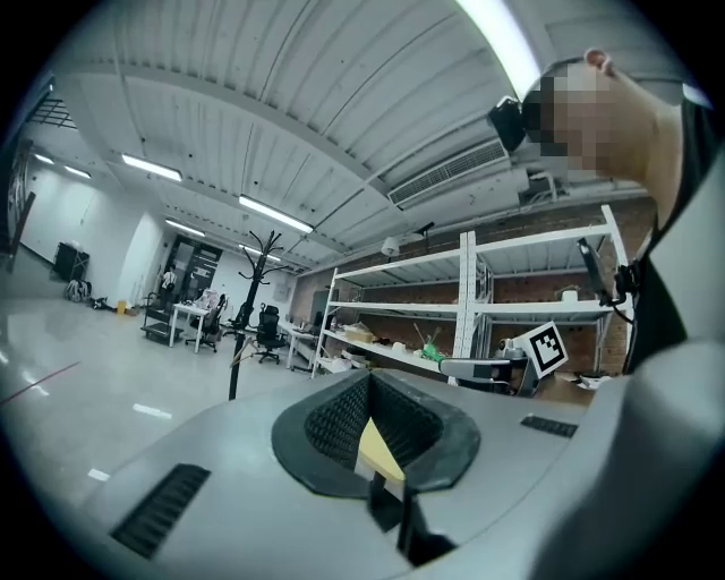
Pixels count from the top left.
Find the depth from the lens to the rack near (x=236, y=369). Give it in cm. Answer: Approximately 95.5 centimeters
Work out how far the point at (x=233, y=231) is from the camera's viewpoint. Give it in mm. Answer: Approximately 4063 millimeters
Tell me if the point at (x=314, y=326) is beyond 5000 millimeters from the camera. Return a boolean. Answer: False
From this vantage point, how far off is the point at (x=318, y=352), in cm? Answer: Approximately 242.3 centimeters
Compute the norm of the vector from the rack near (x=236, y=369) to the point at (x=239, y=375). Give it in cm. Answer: Approximately 185.2 centimeters
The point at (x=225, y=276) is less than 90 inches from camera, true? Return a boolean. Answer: False
